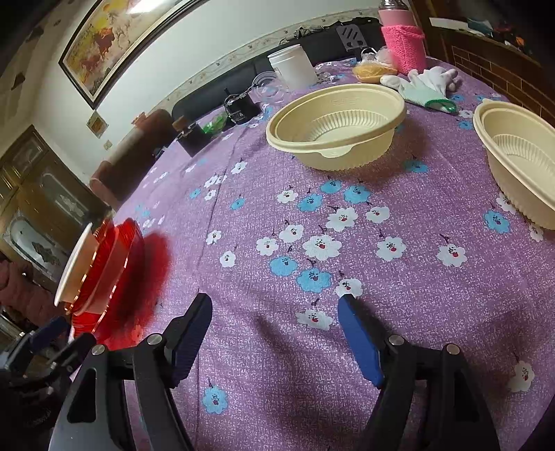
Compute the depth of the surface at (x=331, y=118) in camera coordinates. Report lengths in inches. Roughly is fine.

about 9 in

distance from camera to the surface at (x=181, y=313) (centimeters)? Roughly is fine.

about 18 cm

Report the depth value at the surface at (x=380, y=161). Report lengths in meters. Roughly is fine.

about 0.17 m

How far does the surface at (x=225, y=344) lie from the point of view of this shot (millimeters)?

about 139 mm

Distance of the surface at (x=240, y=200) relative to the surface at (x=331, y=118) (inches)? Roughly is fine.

about 6 in

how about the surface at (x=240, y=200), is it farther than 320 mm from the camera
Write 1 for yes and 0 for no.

0

